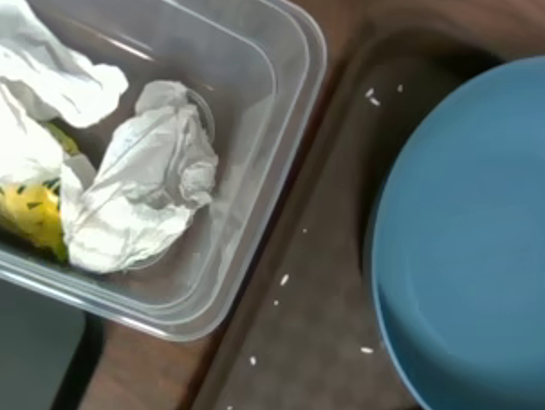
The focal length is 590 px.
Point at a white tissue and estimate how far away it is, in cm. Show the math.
Position in the image: (129, 208)
Edges: (68, 253), (199, 125)
Apparent size = √((199 − 68)² + (253 − 125)²) = 183 px
True size ≈ 8.7 cm
Distance from the camera = focal length × true size ÷ apparent size = 590 × 8.7 ÷ 183 = 28.0 cm
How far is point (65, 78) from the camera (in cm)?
26.5
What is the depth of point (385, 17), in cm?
32.0
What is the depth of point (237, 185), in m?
0.254
